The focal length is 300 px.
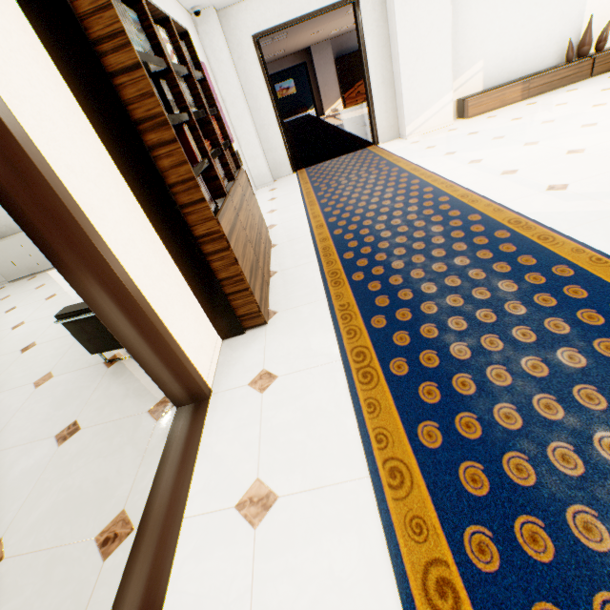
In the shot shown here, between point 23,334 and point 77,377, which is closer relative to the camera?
point 77,377

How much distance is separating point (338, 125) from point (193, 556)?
43.3 feet

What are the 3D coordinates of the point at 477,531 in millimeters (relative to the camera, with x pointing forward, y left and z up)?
(1122, -633, -833)

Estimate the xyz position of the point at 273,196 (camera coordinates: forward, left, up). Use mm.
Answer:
(5914, 619, 2098)

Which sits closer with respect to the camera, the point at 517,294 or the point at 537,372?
the point at 537,372

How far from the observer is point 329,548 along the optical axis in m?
1.22

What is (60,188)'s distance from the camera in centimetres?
131

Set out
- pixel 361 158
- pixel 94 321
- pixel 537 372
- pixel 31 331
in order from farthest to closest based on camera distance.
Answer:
pixel 361 158 → pixel 31 331 → pixel 94 321 → pixel 537 372

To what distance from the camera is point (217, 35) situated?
5.37 m

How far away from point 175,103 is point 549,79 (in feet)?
25.0

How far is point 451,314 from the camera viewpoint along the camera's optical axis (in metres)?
2.04

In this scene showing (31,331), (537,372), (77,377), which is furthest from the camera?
(31,331)

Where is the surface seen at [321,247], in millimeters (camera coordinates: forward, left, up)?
(3441, -188, 651)

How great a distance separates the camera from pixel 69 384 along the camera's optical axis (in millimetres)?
2715

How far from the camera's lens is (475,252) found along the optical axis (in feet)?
8.26

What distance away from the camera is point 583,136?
3822 mm

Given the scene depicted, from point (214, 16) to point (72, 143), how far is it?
18.3 ft

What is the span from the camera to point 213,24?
5281mm

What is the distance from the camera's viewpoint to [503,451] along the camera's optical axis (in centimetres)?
130

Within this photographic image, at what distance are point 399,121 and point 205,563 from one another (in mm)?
7713

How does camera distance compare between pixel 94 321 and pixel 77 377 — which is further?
pixel 77 377

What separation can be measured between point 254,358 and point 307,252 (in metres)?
1.62

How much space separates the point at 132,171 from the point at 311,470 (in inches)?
76.5
